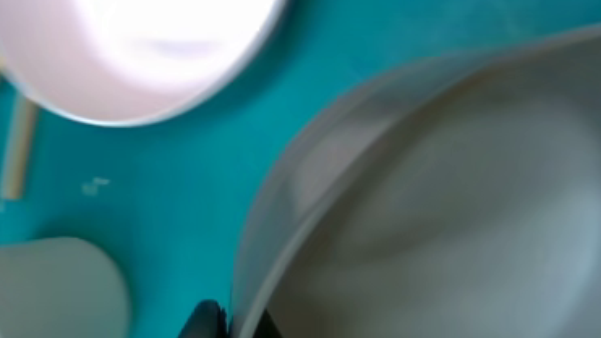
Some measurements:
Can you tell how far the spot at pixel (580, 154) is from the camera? 0.132 m.
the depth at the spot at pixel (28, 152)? The camera is 0.224 m from the spot at pixel (28, 152).
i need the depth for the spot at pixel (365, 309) Somewhere near 0.133 m.
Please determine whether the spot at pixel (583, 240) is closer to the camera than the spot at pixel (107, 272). Yes.
